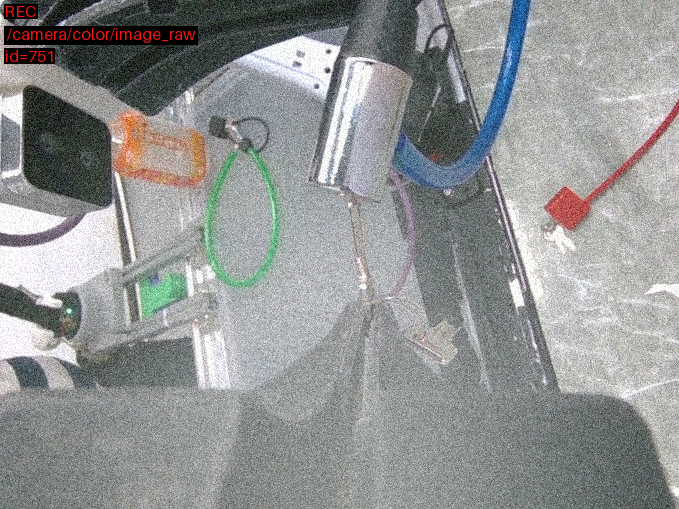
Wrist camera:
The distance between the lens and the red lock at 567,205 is 42.8 centimeters.
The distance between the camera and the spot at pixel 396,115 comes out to 14.3 centimeters.
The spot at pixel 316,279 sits 66.0 centimeters from the camera.
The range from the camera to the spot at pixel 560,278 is 45.0 centimeters.
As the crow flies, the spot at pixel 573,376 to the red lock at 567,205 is 17.1 centimeters.
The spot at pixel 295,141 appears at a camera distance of 70.9 centimeters.
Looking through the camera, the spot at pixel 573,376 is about 43.5 centimeters away.
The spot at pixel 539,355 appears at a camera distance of 45.8 centimeters.
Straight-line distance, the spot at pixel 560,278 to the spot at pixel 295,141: 43.6 centimeters.
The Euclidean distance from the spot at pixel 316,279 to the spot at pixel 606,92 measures 42.4 centimeters.
